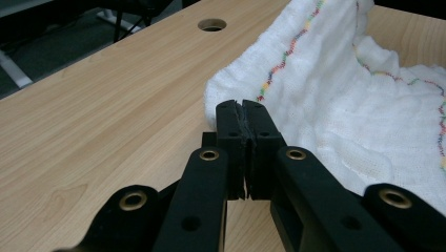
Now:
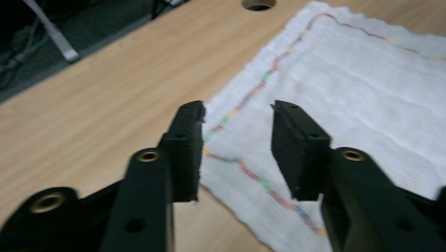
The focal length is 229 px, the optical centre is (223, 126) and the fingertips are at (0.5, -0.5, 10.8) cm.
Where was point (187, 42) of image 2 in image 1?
[152, 56]
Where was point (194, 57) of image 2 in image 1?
[159, 68]
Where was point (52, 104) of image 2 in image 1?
[24, 111]
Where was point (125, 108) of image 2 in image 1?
[99, 111]
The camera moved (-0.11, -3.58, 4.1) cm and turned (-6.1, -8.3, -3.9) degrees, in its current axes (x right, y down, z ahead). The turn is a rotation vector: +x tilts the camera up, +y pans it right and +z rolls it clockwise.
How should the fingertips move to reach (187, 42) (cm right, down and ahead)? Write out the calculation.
Match in image 1: (152, 56)
Lens distortion: small
Without the rotation = (152, 56) rotated by (6.1, 8.3, 3.9) degrees = (191, 27)
Disparity in y = 27 − 42 = -15 px
Pixels from centre = 27 − 126 = -99 px
Depth = (focal length × move down − pixels from centre × move ahead) ÷ disparity = (229 × (-3.58) − (-99) × 4.1) ÷ (-15) = (-819.82 − (-405.9)) ÷ (-15) = -413.92 ÷ (-15) = 27.6 cm
Right of the camera = (x − centre x) × depth ÷ focal length = (187 − 223) × 27.6 ÷ 229 = -4.3 cm
Down from the camera = (y − centre y) × depth ÷ focal length = (42 − 126) × 27.6 ÷ 229 = -10.1 cm
From the fingertips = (right, down, depth) − fingertips = (-4.3, -10.1, 27.6) − (0.5, -0.5, 10.8) = (-4.8, -9.6, 16.8) cm
Between the fingers? no
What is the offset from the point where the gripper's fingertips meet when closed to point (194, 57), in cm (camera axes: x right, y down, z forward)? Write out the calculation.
Match in image 1: (159, 68)
Lens distortion: small
Without the rotation = (159, 68) rotated by (6.1, 8.3, 3.9) degrees = (197, 40)
Disparity in y = 40 − 57 = -17 px
Pixels from centre = 40 − 126 = -86 px
Depth = (focal length × move down − pixels from centre × move ahead) ÷ disparity = (229 × (-3.58) − (-86) × 4.1) ÷ (-17) = (-819.82 − (-352.6)) ÷ (-17) = -467.22 ÷ (-17) = 27.5 cm
Right of the camera = (x − centre x) × depth ÷ focal length = (194 − 223) × 27.5 ÷ 229 = -3.5 cm
Down from the camera = (y − centre y) × depth ÷ focal length = (57 − 126) × 27.5 ÷ 229 = -8.3 cm
From the fingertips = (right, down, depth) − fingertips = (-3.5, -8.3, 27.5) − (0.5, -0.5, 10.8) = (-4.0, -7.8, 16.7) cm
Between the fingers? no
